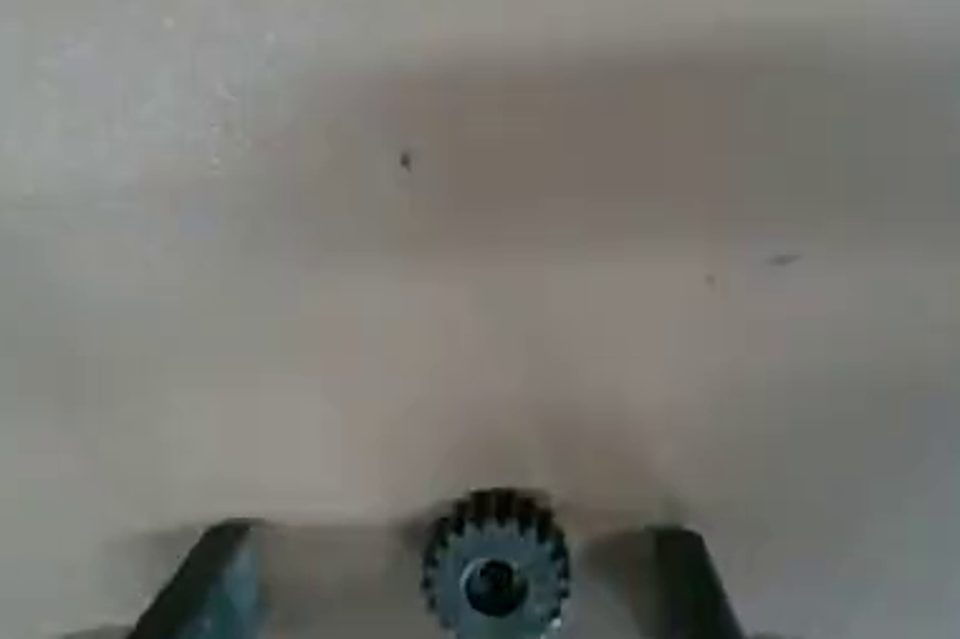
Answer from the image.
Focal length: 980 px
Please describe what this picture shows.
The picture shows a toothed metal gear between two dark gripper fingers at the bottom edge, above a plain, pale surface with a few small dark marks.
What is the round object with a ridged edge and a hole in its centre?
It appears to be a metal gear.
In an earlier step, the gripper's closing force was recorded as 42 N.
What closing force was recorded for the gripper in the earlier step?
42 N
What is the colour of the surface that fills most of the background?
The surface is a dull greyish beige.
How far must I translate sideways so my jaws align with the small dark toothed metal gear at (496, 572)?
7 millimeters right.
